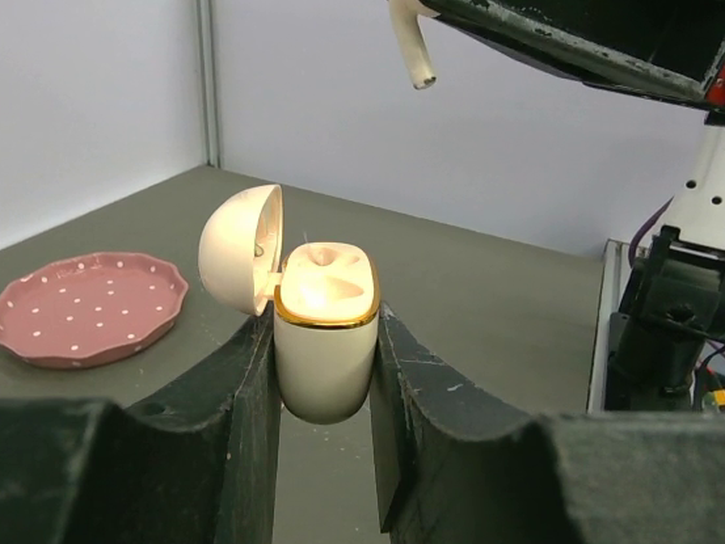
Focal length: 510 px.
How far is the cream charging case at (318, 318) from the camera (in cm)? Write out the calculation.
True span ≈ 5.2 cm
Edge pixels: (234, 195), (368, 391)
Span in pixels = √((368 - 234)² + (391 - 195)²) = 237 px
Depth = focal length · true span / span in pixels = 510 · 5.2 / 237 = 11.2 cm
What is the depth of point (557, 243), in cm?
78.1
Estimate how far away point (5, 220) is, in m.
0.697
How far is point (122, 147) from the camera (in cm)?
84.1
